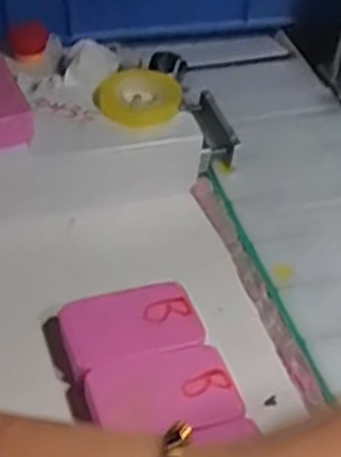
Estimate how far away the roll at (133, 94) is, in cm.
48.8
